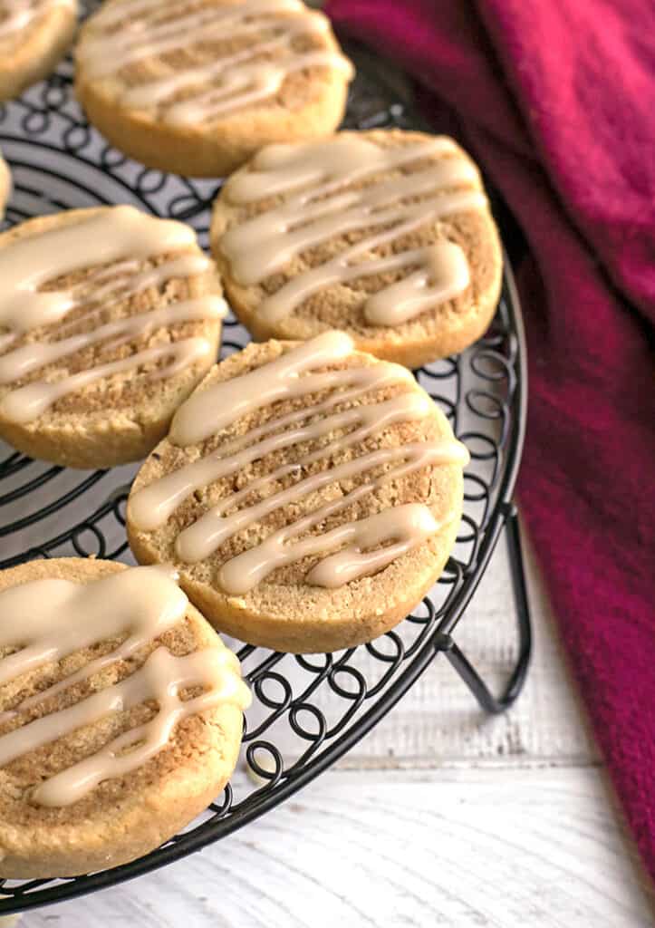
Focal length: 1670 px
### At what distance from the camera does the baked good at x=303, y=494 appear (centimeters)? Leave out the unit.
29.2

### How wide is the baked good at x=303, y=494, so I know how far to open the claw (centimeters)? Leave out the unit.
6.1

